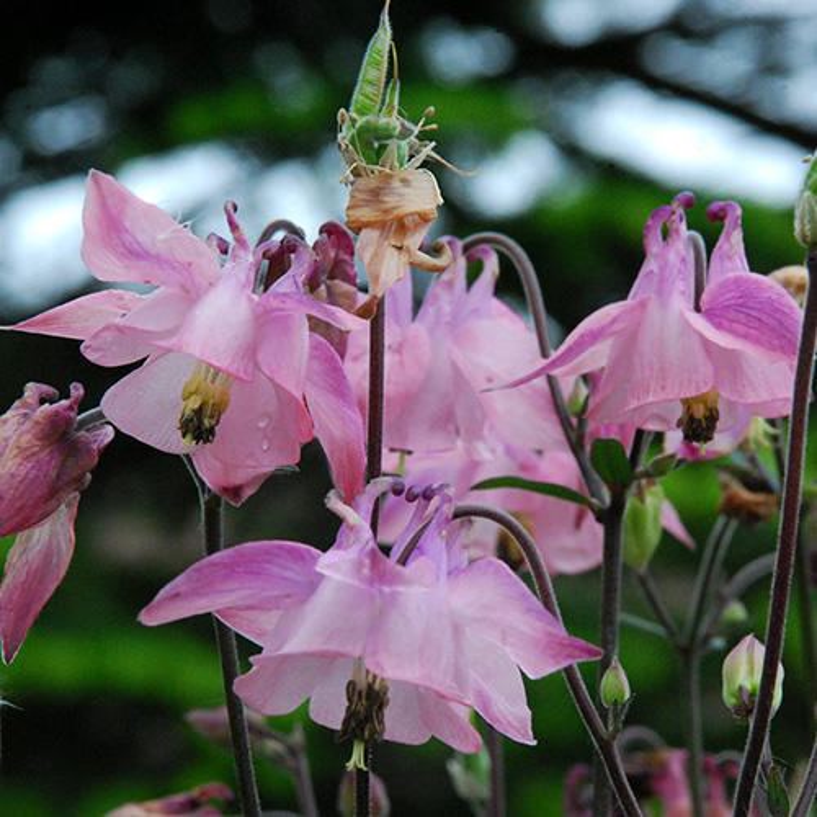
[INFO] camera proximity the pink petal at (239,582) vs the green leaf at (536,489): The pink petal
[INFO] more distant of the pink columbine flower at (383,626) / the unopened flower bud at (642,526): The unopened flower bud
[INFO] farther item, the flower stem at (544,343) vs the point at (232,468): The flower stem at (544,343)
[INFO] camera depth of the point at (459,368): 317 mm
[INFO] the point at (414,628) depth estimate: 249 mm
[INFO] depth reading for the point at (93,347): 268 mm
